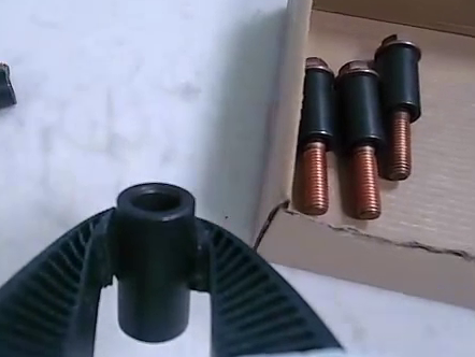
Input: 1.6 in of clearance, enough for the sleeve?
Output: Yes.
Input: Camera-to-sleeve range? (in inches) Roughly is fine. Leave out the unit.
Output: 5
